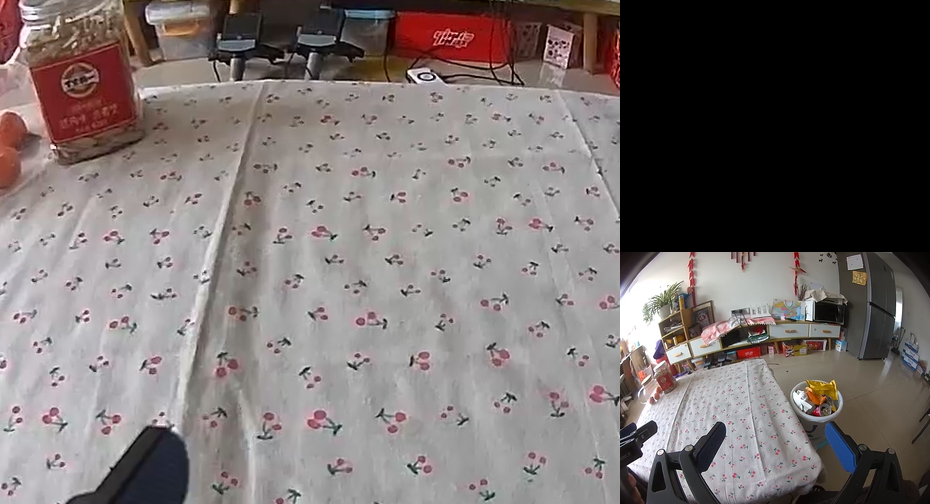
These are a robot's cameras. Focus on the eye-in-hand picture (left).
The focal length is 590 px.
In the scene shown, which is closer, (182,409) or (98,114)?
(182,409)

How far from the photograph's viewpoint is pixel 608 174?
0.439m

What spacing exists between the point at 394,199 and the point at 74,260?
0.240 metres

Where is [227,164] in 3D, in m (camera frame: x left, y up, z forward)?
(0.068, 0.070, 0.467)

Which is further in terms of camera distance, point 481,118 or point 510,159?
point 481,118

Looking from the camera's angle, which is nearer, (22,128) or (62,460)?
(62,460)

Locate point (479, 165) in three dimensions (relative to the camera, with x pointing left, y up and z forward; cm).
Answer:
(-13.6, 7.1, 45.6)

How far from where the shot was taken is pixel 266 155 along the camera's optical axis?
1.569ft

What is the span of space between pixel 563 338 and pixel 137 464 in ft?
0.962

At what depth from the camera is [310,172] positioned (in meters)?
0.460

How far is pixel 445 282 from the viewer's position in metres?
0.366

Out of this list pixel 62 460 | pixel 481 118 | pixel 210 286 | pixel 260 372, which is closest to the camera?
pixel 62 460

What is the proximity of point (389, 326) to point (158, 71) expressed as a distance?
1193 millimetres

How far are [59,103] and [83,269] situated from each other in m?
0.158

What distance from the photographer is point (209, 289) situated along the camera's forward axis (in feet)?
1.203

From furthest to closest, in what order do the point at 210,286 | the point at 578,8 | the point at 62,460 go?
the point at 578,8
the point at 210,286
the point at 62,460

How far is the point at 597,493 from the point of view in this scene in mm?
248

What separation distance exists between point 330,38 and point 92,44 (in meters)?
0.837

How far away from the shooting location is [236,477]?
10.89 inches

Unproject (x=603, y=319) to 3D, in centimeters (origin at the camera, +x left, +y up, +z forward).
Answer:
(-18.2, -4.3, 33.1)

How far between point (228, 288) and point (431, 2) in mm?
1118

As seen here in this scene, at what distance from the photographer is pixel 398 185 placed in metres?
0.444

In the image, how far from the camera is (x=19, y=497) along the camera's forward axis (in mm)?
266
